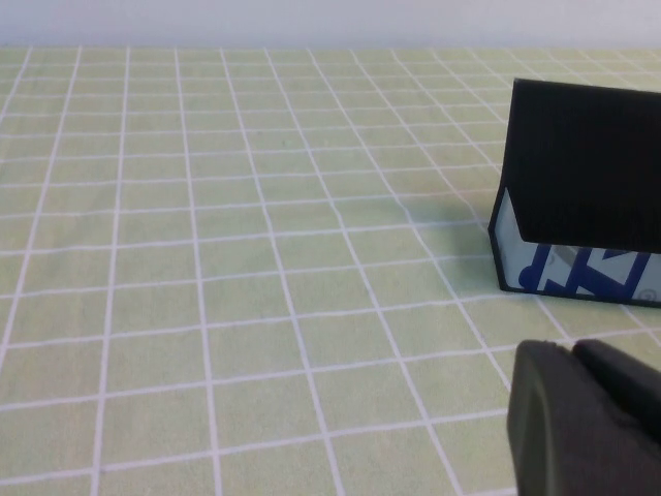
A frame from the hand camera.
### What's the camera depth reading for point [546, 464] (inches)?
Approximately 2.7 inches

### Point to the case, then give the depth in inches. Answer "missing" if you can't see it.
[578, 197], 15.3 inches

